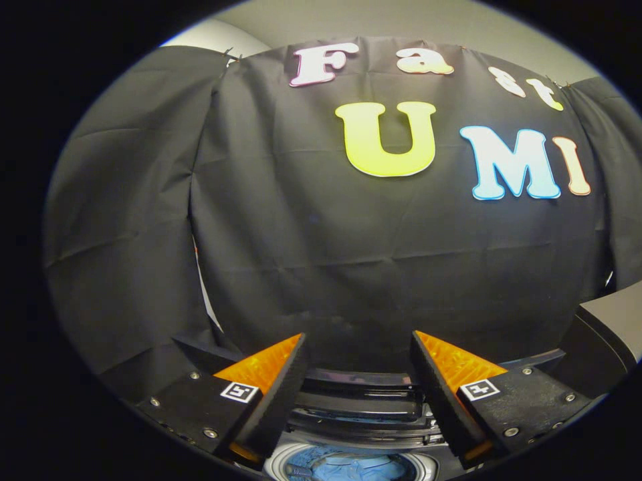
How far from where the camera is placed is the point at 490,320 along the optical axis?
545 mm

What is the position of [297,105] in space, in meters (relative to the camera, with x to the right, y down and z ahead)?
(-0.110, -0.528, 0.619)

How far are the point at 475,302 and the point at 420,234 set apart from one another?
33.4 cm

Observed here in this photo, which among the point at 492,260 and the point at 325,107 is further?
the point at 325,107

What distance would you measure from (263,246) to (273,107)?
1.771 feet

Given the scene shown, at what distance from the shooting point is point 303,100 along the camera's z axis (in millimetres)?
618

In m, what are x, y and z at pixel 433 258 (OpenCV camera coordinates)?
(0.331, 0.059, 0.586)

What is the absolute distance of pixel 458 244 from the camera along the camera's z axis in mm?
565

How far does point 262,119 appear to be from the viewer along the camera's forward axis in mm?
616

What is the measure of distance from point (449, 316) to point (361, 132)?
2.440 ft

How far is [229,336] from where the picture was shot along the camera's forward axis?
0.65 m

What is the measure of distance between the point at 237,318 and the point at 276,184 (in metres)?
0.49

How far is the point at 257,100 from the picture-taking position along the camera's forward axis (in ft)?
2.02

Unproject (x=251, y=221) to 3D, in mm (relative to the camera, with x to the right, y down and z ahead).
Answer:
(-205, -64, 615)

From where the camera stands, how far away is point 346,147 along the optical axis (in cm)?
62.2

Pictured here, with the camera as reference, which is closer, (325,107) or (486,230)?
(486,230)

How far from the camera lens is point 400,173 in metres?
0.60

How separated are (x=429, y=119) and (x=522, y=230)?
531mm

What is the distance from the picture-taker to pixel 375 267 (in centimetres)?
61.6

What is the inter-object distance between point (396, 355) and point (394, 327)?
5.45 inches
